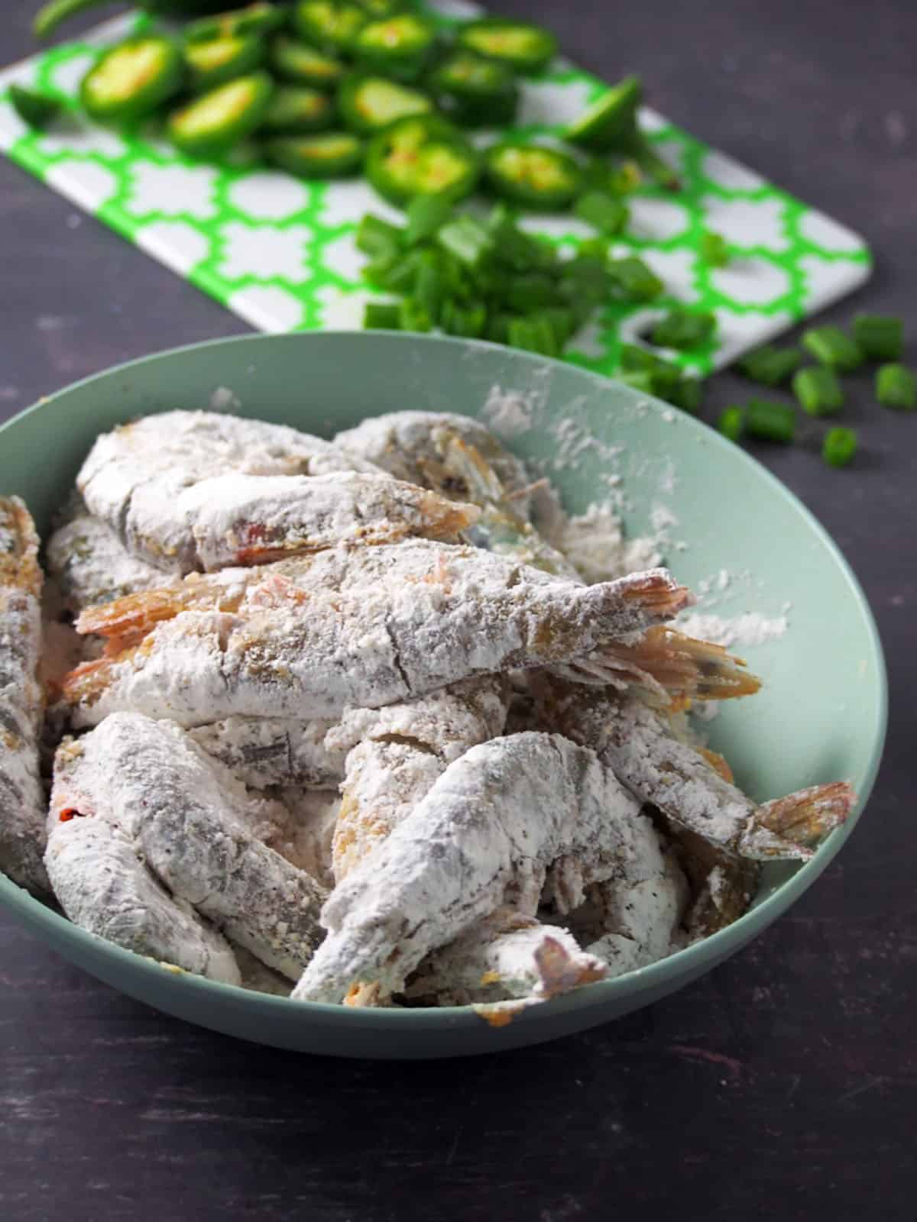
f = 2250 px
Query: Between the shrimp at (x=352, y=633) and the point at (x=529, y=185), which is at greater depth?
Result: point at (x=529, y=185)
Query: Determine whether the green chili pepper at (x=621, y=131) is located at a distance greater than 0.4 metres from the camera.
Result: Yes.
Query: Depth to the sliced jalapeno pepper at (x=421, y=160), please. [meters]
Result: 0.68
